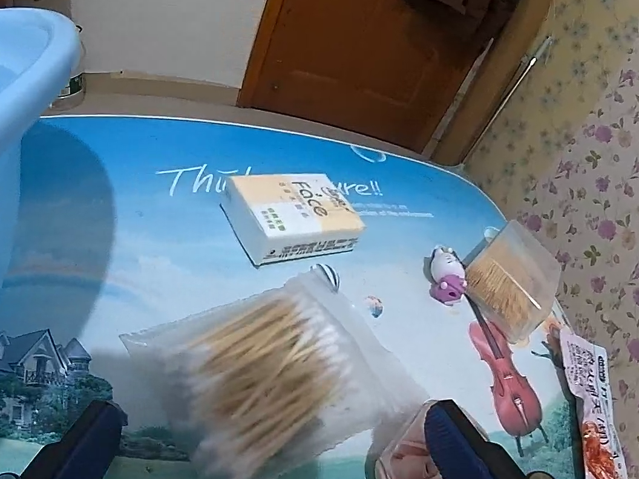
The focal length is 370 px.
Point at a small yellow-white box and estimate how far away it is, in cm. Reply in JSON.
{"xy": [281, 218], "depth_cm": 17.0}
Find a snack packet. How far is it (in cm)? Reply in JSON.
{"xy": [584, 360], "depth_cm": 19.9}
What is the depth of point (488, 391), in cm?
17.2
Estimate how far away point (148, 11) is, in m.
1.020
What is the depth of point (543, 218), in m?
1.034
